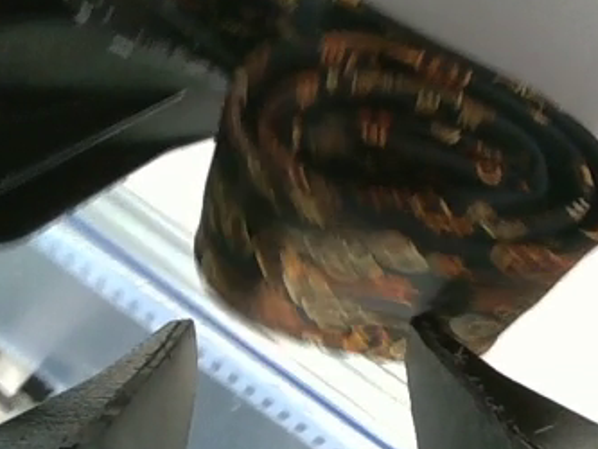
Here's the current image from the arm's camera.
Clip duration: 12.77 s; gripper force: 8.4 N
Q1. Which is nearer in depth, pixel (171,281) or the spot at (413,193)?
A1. The spot at (413,193).

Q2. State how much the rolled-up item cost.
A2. Can't tell from the photo.

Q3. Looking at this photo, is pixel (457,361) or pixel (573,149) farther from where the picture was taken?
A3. Pixel (573,149).

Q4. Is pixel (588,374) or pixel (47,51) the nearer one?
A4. Pixel (47,51).

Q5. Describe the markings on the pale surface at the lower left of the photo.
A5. It has a blue stripe and a row of small bluish squares running diagonally.

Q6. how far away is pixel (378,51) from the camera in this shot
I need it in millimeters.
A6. 156 mm.

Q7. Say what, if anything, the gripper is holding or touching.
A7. The gripper's fingers are at or very near a rolled-up dark patterned cloth, though the blur makes it hard to tell whether they're gripping it.

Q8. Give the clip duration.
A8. The clip duration is 12.77 s.

